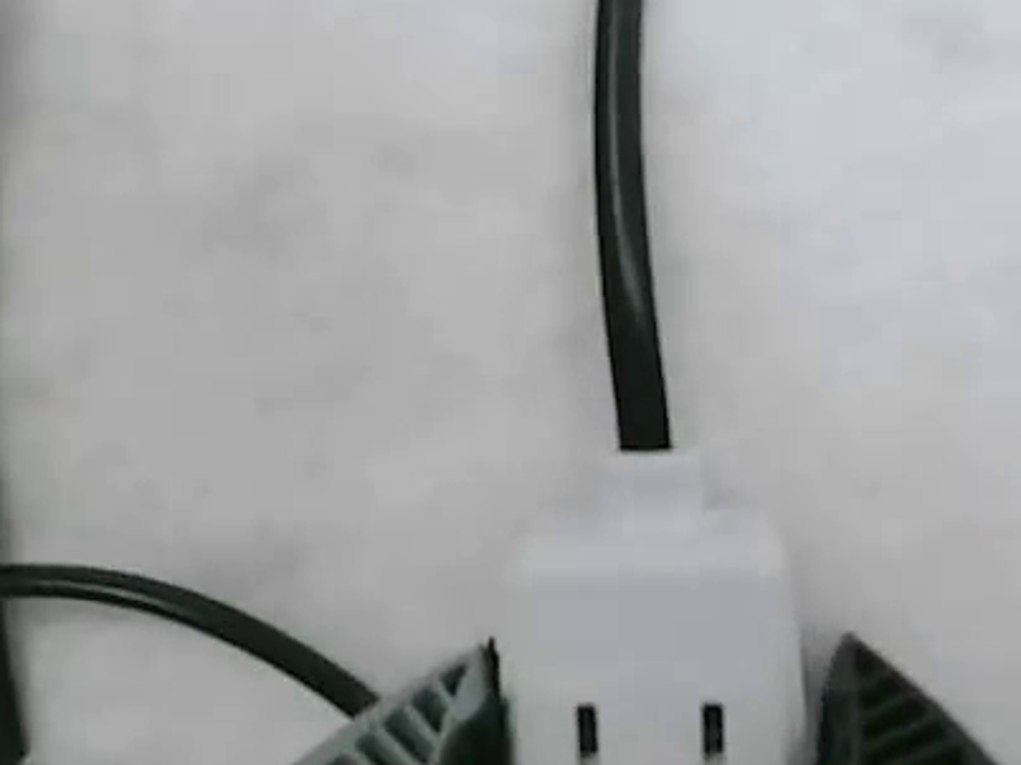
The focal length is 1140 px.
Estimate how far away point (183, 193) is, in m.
0.123
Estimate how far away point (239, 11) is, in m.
0.118
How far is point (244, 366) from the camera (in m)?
0.128
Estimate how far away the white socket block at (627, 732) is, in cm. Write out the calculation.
Actual span ≈ 2.9 cm
Endpoints: (512, 735), (803, 728)
Span in the image = √((803 - 512)² + (735 - 728)²) = 291 px
Depth = focal length · actual span / span in the image = 1140 · 2.9 / 291 = 11.4 cm
